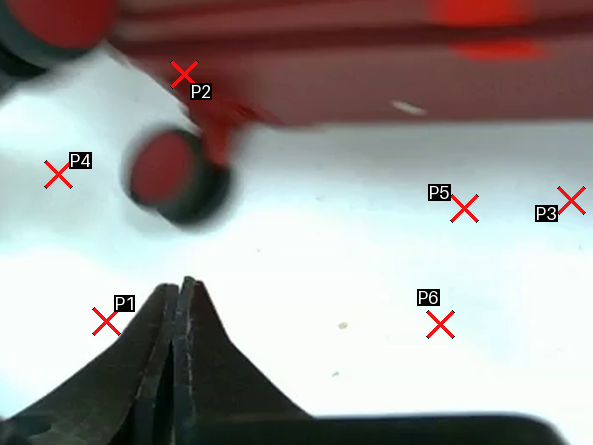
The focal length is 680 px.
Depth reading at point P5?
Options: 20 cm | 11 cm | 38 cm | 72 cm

38 cm

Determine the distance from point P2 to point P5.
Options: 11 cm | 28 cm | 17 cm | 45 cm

17 cm

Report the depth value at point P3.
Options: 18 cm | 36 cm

36 cm

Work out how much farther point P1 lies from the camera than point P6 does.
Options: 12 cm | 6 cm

6 cm

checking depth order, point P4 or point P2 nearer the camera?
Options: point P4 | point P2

point P2

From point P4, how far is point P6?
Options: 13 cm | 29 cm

29 cm

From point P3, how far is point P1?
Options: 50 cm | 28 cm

28 cm

